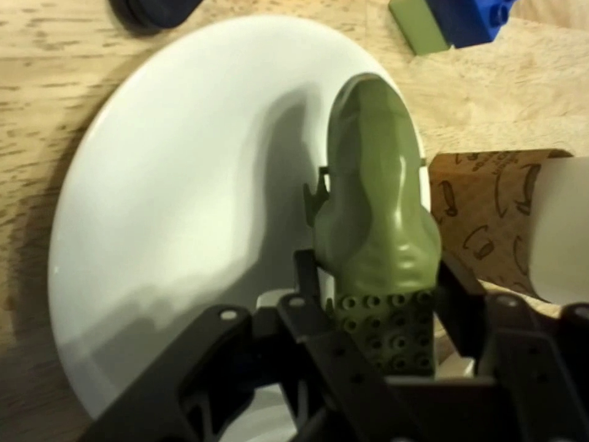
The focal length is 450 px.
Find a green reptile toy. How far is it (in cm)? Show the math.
Location: (377, 240)
Opposite edges: (313, 241), (432, 217)
Apparent span = √((432 − 313)² + (241 − 217)²) = 121 px
Real span ≈ 4.0 cm
Depth = focal length × real span ÷ apparent span = 450 × 4.0 ÷ 121 = 14.9 cm
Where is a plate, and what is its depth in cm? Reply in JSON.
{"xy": [181, 231], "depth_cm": 15.7}
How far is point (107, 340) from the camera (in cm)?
14.3
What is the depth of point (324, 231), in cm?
15.1
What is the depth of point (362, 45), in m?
0.203
